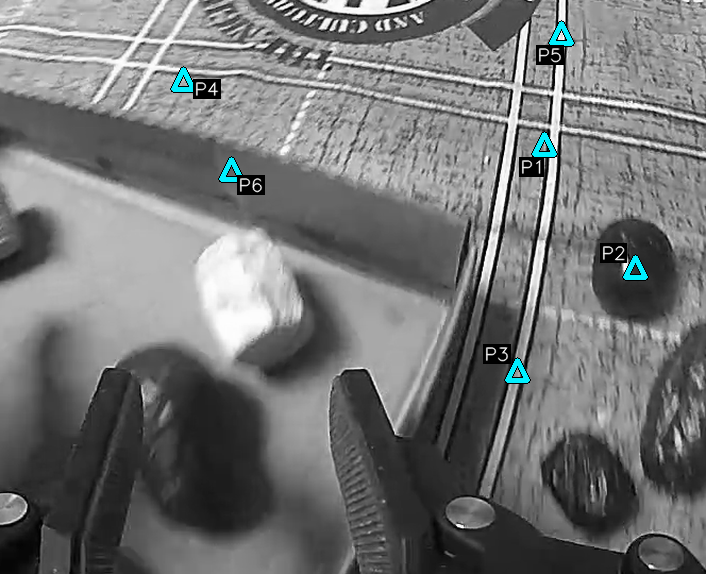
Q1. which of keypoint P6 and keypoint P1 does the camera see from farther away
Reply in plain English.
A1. Probably keypoint P1.

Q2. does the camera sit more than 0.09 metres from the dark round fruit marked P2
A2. yes

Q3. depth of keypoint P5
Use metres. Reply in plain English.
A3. Somewhere near 0.227 metres.

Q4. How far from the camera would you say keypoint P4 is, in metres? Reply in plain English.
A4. Roughly 0.234 metres.

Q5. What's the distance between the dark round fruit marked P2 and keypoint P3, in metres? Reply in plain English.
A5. About 0.042 metres apart.

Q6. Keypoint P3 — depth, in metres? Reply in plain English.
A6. Looks like 0.173 metres.

